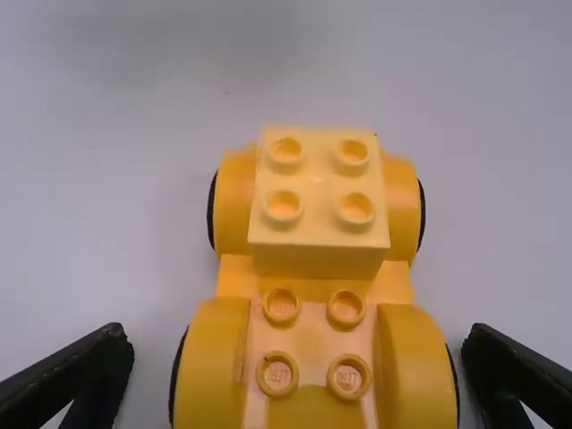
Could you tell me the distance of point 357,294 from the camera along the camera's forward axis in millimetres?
86

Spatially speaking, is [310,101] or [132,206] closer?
[132,206]

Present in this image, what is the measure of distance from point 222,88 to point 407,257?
0.118m

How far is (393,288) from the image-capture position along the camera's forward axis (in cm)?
9.0

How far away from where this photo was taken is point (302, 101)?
0.521ft

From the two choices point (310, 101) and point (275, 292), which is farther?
point (310, 101)

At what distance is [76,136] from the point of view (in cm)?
14.7

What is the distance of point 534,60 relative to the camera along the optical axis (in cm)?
17.7

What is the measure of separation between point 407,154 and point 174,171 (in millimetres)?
94

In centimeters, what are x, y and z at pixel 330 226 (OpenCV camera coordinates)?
(0.8, 0.2, 8.0)

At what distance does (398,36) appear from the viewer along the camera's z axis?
0.616 ft

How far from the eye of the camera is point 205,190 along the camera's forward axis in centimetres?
13.2

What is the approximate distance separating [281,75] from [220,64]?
32 millimetres

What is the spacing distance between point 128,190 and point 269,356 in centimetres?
8.8

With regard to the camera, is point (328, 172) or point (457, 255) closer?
point (328, 172)

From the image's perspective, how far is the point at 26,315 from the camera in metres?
0.107

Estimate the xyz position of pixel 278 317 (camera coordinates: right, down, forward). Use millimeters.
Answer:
(-4, 24, 83)
